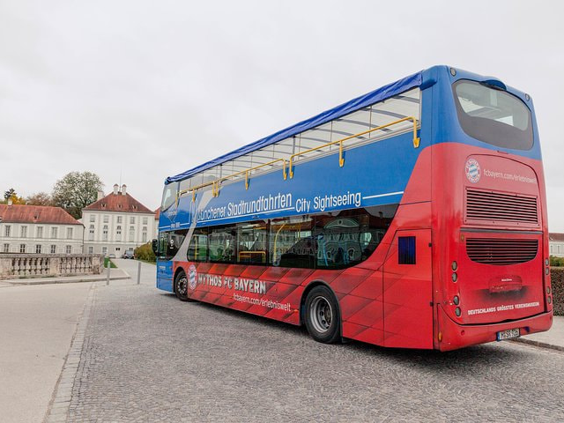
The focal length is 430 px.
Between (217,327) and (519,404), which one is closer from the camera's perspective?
(519,404)

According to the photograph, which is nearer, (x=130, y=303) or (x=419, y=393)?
(x=419, y=393)

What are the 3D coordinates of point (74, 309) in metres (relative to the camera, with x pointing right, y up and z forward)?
(-5.64, -2.67, 11.54)

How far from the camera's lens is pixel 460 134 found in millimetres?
5666

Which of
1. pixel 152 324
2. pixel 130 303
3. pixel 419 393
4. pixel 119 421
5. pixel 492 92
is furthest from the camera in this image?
pixel 130 303

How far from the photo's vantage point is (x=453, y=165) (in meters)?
5.54

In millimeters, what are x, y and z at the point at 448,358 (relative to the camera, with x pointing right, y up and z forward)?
(2544, -2238, 6588)

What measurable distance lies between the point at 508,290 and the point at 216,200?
7169 mm

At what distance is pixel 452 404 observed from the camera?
4538mm

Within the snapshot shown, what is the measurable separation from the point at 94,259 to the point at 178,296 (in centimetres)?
1550

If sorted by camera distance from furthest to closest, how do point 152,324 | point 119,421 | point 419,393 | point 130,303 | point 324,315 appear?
1. point 130,303
2. point 152,324
3. point 324,315
4. point 419,393
5. point 119,421

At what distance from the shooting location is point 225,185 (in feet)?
35.1

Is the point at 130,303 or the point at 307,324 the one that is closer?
the point at 307,324

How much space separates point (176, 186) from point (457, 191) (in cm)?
996

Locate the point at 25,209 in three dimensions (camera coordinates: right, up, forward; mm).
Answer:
(-46583, 393, 76891)

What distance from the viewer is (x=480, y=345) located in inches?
296

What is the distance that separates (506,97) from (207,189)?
24.5 feet

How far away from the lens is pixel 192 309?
11.5m

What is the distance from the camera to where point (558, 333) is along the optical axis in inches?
327

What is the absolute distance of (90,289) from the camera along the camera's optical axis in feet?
58.0

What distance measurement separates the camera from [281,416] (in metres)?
4.06

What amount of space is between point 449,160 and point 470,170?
362 mm

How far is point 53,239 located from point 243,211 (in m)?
78.3
